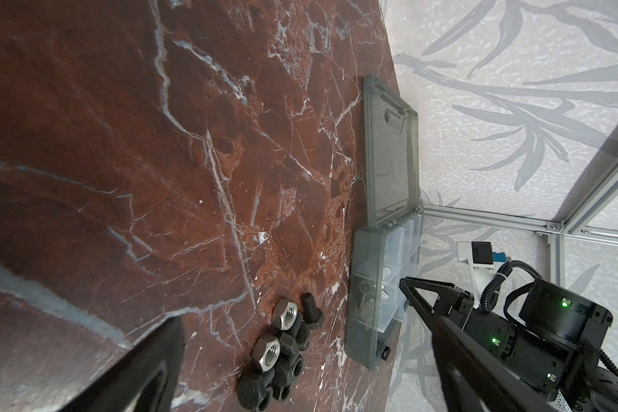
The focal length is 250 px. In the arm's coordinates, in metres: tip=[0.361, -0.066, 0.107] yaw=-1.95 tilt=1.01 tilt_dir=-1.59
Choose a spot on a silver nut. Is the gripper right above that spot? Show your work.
Silver nut: at (266, 350)
Going straight down, the gripper lands at: (171, 268)
Gap right in the picture ≈ 0.066 m
Gap up in the picture ≈ -0.093 m
Picture right, in the arm's axes = (cos(yaw), sin(yaw)) = (cos(-1.95), sin(-1.95)) = (-0.370, -0.929)
Picture up, in the arm's axes = (-sin(yaw), cos(yaw)) = (0.929, -0.370)
Move = gap right * picture right + gap up * picture up = 0.066 * (-0.370, -0.929) + (-0.093) * (0.929, -0.370) = (-0.111, -0.027) m
Target = tip + move = (0.361, -0.066) + (-0.111, -0.027) = (0.250, -0.093) m
Distance to move = sqrt((-0.111)^2 + (-0.027)^2) = 0.114 m
Lined up (within 0.02 m)? 0.114 >= 0.02, so no
